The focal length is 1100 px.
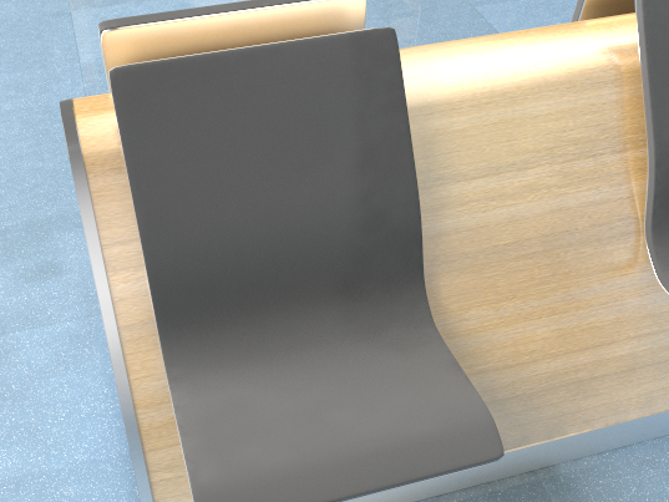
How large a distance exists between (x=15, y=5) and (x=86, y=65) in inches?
27.0

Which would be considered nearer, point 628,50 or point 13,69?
point 628,50

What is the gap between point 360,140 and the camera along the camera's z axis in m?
1.93

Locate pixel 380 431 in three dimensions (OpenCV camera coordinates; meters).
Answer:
(0.08, 0.29, 1.79)

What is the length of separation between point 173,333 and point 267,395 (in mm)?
207

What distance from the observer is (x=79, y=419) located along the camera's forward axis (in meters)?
2.46

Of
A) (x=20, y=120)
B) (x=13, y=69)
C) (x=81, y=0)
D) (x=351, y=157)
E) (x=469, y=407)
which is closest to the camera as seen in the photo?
(x=469, y=407)

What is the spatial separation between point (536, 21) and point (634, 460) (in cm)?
223

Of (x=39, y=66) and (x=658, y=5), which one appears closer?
(x=658, y=5)

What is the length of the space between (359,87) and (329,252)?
0.97 feet

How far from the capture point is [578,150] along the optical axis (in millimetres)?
2101

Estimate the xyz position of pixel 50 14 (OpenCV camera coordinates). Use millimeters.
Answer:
(-1087, -911, 4328)

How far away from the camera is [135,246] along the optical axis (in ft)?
6.43

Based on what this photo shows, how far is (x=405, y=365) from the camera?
6.38 ft

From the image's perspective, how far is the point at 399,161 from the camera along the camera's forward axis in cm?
195

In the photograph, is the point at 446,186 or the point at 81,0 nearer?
the point at 446,186

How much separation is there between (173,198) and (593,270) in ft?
2.77

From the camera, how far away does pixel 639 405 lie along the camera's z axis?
2.27 m

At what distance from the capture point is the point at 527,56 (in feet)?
6.76

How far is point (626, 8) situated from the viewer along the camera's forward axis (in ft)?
7.46

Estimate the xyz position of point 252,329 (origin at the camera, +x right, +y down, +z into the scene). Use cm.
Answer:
(-15, 14, 200)

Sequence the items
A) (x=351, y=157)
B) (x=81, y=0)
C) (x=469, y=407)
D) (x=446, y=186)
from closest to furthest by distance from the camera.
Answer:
(x=469, y=407) < (x=351, y=157) < (x=446, y=186) < (x=81, y=0)

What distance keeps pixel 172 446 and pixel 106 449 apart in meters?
0.37
